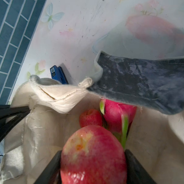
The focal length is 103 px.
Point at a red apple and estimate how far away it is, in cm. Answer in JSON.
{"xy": [90, 162], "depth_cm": 7.0}
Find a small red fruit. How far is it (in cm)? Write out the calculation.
Position in the image: (90, 117)
Edge pixels: (79, 118), (102, 117)
Size in pixels = sqrt((102 - 79)**2 + (118 - 117)**2) = 23 px
Physical size ~ 5.8 cm
Depth = focal length * physical size / size in pixels = 103 * 5.8 / 23 = 26.0 cm
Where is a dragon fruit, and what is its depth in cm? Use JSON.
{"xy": [115, 114], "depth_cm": 22.4}
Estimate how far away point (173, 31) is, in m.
0.285
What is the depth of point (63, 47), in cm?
40.8
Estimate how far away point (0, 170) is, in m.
0.147
